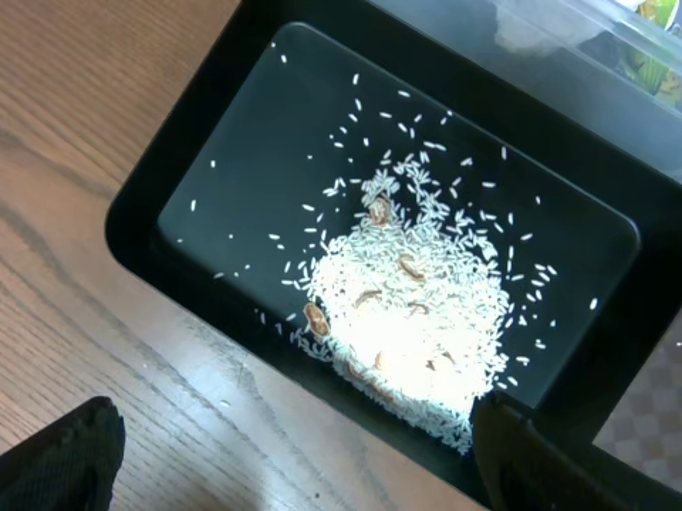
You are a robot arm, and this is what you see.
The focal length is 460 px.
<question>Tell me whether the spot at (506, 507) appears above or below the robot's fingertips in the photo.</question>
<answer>below</answer>
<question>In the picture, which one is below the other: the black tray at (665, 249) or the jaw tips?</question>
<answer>the jaw tips</answer>
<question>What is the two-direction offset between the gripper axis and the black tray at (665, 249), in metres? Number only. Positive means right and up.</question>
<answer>[0.203, -0.033]</answer>
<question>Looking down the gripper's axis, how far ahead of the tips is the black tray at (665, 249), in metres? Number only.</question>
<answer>0.154</answer>
